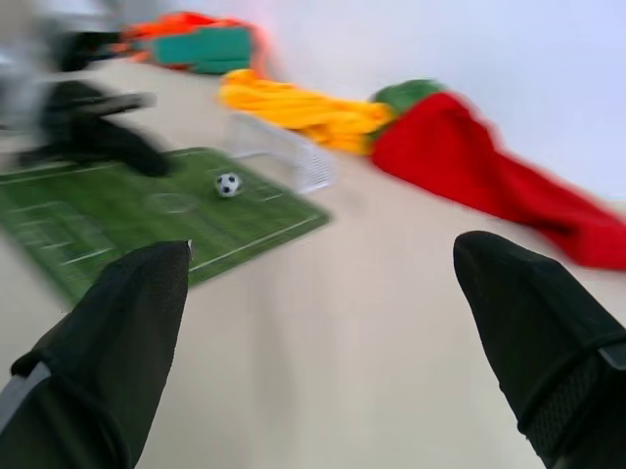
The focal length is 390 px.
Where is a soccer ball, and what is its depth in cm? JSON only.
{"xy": [229, 183], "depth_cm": 37.3}
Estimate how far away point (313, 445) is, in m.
0.175
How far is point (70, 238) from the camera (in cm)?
26.9
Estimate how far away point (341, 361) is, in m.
0.222
